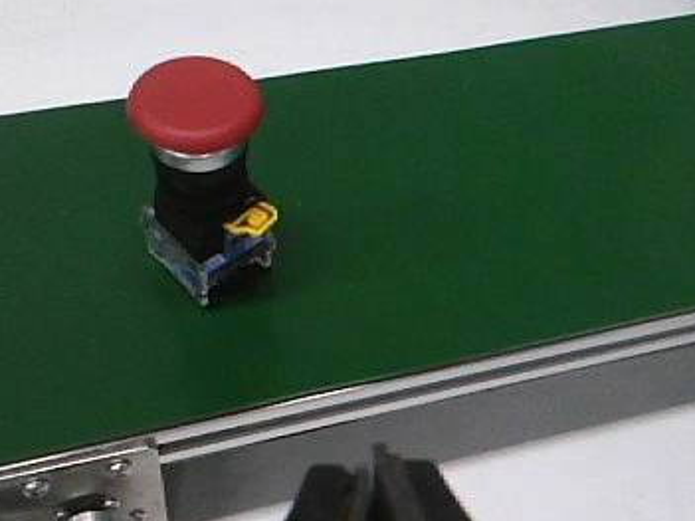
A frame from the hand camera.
Would the red button turn out too wide for fingers spreading to 1.7 centimetres?
Answer: yes
The camera is staying still. Which way should the red button move so it's centred from side to side in the photo?
Answer: right
